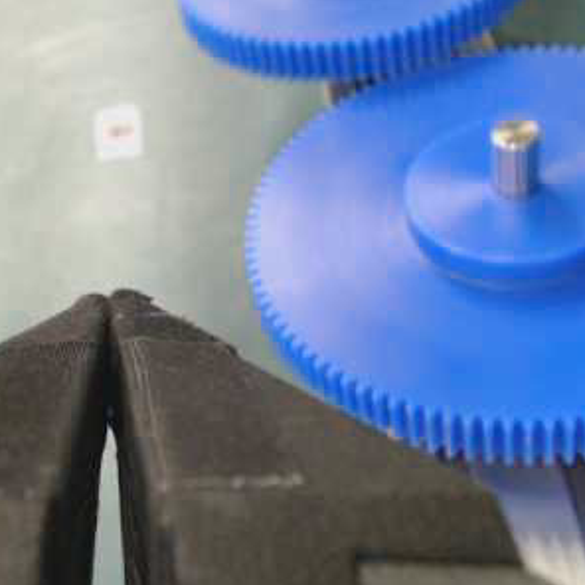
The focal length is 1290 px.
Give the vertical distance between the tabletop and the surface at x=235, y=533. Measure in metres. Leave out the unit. 0.25
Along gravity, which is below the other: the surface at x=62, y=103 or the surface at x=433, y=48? surface at x=62, y=103
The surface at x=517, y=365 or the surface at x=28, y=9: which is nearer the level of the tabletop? surface at x=28, y=9
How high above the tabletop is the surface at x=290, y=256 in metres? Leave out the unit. 0.05
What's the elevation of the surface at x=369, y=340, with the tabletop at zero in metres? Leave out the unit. 0.05
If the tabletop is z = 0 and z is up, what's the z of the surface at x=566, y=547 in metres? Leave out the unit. 0.02
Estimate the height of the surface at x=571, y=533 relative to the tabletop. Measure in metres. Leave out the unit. 0.02
